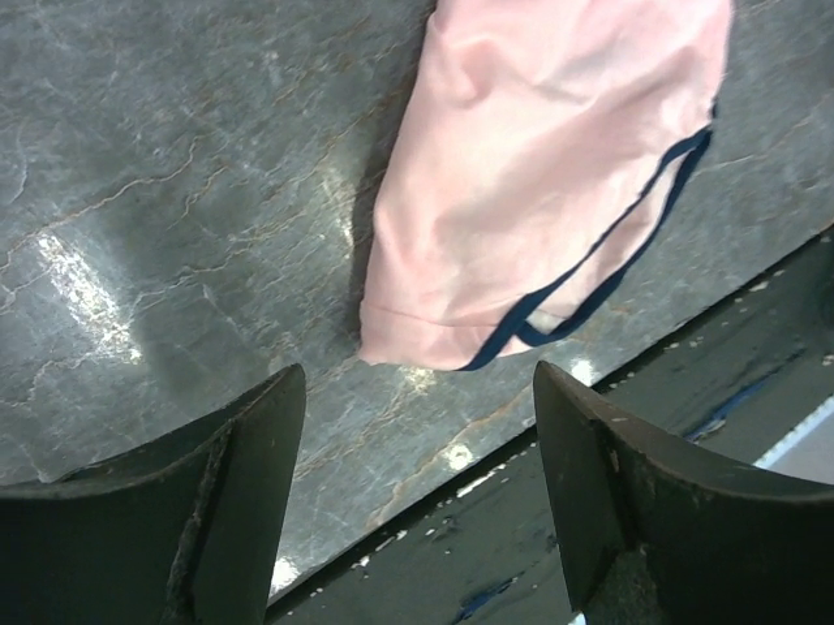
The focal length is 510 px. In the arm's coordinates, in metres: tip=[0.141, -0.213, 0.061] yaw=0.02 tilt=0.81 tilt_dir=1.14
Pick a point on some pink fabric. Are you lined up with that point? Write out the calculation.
Pink fabric: pixel (549, 104)
Where the gripper would land if lowered straight down: (373, 348)
Gap right in the image: about 0.071 m
Gap up in the image: about 0.090 m
Image right, in the arm's axes = (cos(yaw), sin(yaw)) = (cos(0.02), sin(0.02)) = (1.000, 0.020)
Image up, in the arm's axes = (-sin(yaw), cos(yaw)) = (-0.020, 1.000)
Move = gap right * image right + gap up * image up = 0.071 * (1.000, 0.020) + 0.090 * (-0.020, 1.000) = (0.069, 0.091) m
Target = tip + move = (0.141, -0.213) + (0.069, 0.091) = (0.210, -0.122) m
Distance to move = sqrt(0.069^2 + 0.091^2) = 0.114 m
Lined up (within 0.02 m)? 0.114 >= 0.02, so no
